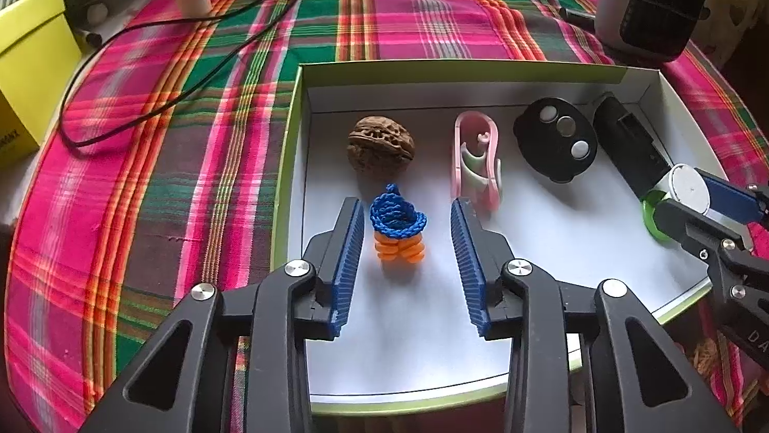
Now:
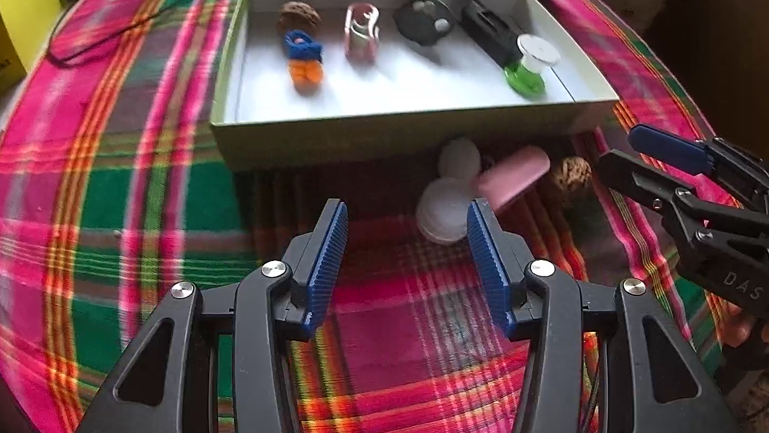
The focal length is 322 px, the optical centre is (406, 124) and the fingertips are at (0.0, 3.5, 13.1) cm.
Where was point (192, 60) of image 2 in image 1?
[228, 193]
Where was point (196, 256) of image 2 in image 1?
out of view
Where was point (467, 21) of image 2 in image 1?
[602, 129]
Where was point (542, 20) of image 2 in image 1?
[677, 114]
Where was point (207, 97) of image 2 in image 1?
[254, 266]
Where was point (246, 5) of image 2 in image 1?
[300, 110]
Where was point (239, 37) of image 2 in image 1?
[294, 168]
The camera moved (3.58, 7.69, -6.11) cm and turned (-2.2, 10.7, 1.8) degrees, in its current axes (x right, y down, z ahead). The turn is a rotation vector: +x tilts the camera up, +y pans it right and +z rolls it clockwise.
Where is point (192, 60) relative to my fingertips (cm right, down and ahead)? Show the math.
Match in image 1: (228, 193)
Lens distortion: too large to triangulate
Depth ≈ 18.5 cm
Right of the camera ≈ -15.0 cm
Down from the camera ≈ -4.5 cm
Offset = (right, down, depth) - fingertips = (-15.0, -4.5, 18.5) - (0.0, 3.5, 13.1) = (-15.0, -8.0, 5.4) cm
If I closed now, would that point be between the fingertips? no
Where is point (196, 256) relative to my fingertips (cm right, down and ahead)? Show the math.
Match in image 1: out of view, so can't triangulate
Depth ≈ 11.3 cm
Right of the camera ≈ -9.5 cm
Down from the camera ≈ 5.9 cm
Offset = (right, down, depth) - fingertips = (-9.5, 5.9, 11.3) - (0.0, 3.5, 13.1) = (-9.5, 2.4, -1.8) cm
If I closed now, would that point be between the fingertips? no
